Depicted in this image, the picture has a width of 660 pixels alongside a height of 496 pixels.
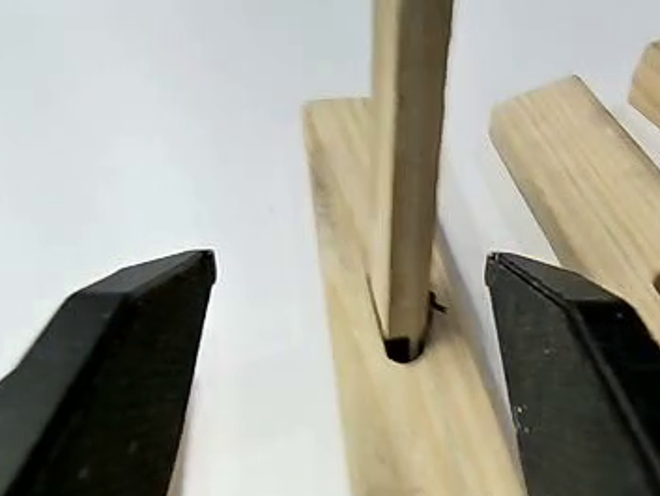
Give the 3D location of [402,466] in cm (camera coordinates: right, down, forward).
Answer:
(1.7, 5.0, 13.1)

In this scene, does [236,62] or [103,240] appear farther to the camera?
[236,62]

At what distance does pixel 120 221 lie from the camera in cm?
22.7

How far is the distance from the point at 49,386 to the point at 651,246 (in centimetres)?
14.7

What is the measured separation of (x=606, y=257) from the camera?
15.1cm

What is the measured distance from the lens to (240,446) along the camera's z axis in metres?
0.158

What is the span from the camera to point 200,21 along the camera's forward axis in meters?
0.334

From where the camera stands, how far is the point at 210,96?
0.912 ft

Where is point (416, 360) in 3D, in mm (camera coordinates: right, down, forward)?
(23, 29, 148)

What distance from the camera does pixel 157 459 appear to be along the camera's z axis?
0.079m

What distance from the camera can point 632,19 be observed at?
0.264 m

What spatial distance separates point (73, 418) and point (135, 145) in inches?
8.65

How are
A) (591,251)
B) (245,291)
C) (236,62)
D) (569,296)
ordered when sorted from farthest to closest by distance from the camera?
(236,62), (245,291), (591,251), (569,296)

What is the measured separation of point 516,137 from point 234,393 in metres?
0.124

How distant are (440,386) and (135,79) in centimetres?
23.9

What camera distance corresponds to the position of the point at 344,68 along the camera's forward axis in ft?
0.906

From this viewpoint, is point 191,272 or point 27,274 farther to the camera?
point 27,274

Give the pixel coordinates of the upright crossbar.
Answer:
[421,14]
